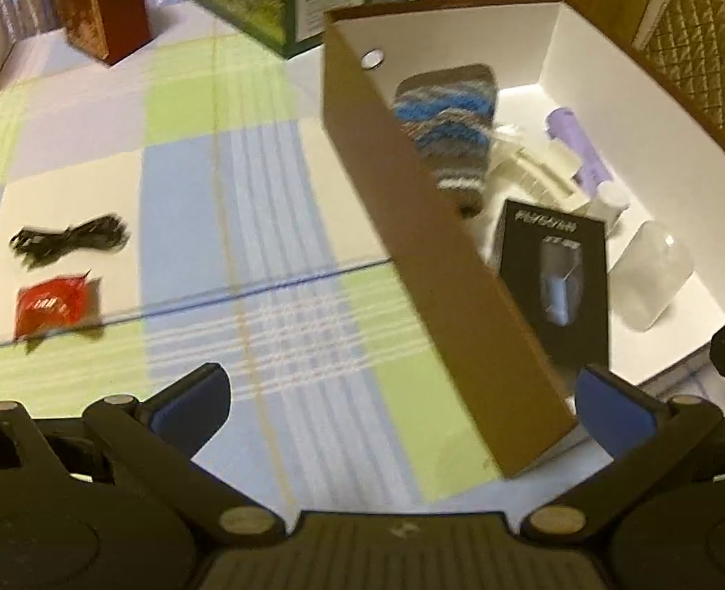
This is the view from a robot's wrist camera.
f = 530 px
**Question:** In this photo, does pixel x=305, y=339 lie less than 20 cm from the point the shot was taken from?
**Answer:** no

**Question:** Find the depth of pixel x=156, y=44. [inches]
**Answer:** It's 20.6 in away.

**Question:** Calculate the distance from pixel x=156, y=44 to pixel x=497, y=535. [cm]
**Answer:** It comes to 61.4 cm.

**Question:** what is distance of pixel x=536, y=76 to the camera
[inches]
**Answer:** Somewhere near 19.5 in.

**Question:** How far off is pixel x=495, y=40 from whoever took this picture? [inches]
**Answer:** The camera is 17.3 in from pixel x=495, y=40.

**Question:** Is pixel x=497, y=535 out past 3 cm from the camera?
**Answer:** yes

